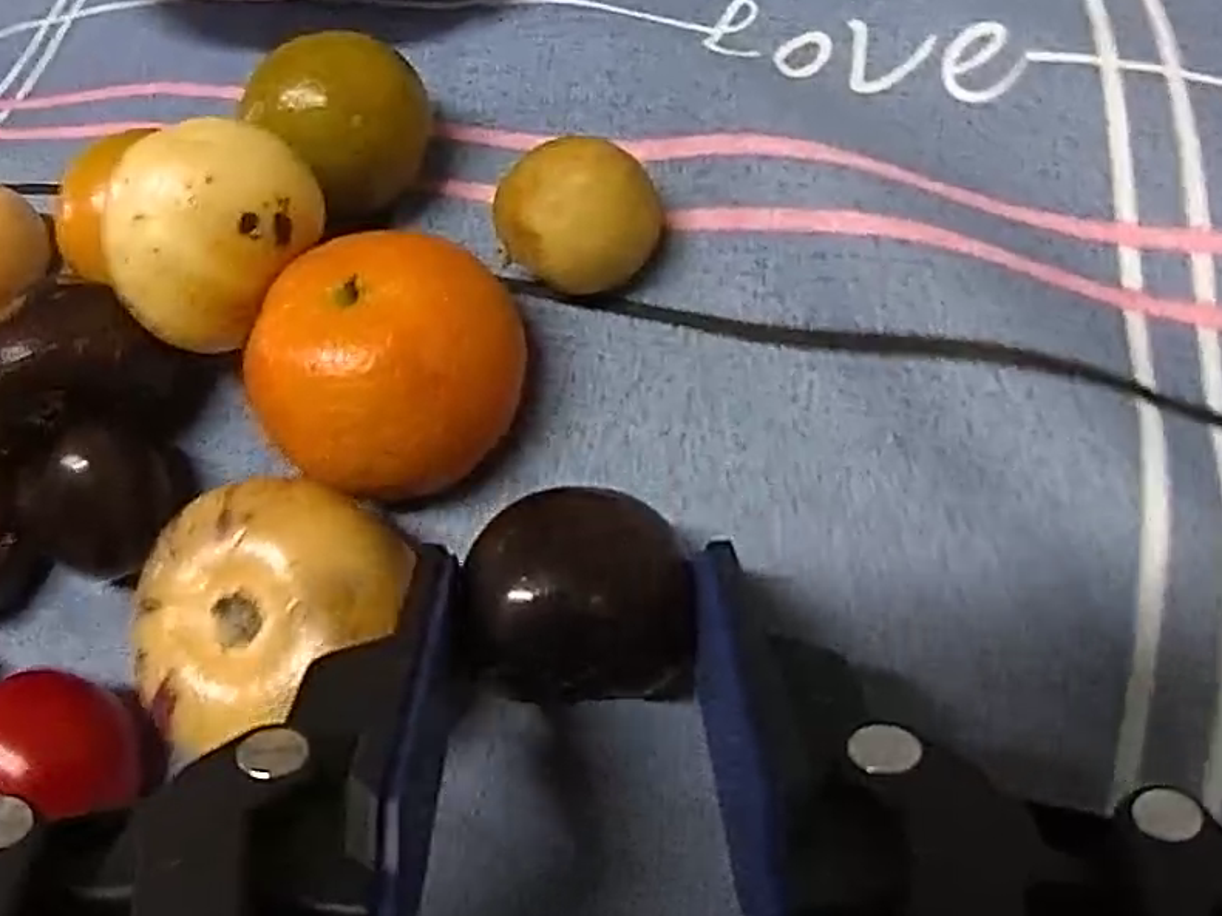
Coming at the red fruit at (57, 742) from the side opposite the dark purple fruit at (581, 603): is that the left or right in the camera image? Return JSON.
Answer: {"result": "left"}
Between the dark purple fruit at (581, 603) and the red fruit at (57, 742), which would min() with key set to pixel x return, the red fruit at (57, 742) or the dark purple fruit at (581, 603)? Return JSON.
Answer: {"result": "the red fruit"}
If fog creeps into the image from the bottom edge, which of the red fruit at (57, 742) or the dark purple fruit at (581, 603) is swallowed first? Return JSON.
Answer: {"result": "the red fruit"}
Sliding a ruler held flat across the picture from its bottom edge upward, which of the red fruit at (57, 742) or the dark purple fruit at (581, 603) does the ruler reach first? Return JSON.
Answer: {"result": "the red fruit"}
